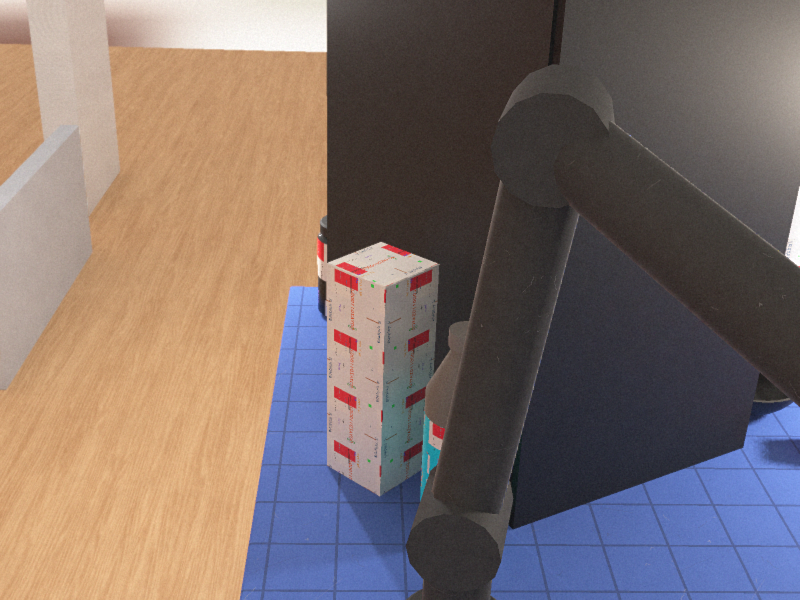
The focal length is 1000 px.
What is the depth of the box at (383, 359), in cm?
87.3
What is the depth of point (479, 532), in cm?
62.2
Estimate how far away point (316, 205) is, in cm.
331.3
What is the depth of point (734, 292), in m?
0.44
